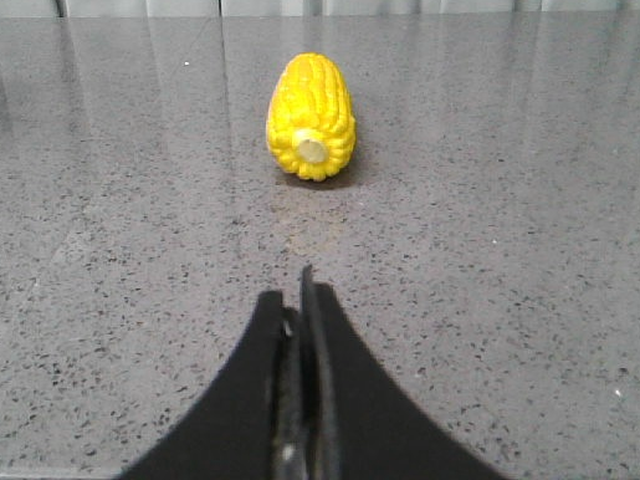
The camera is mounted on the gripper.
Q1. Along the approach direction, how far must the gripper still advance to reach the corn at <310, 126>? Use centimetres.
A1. 21.9 cm.

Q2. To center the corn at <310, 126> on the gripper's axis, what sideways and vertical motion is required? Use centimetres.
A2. 0.8 cm right and 2.4 cm down.

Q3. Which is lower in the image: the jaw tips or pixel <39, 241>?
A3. The jaw tips.

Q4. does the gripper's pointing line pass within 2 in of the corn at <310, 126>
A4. Yep.

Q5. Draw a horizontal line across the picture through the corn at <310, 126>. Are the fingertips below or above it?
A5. Below.

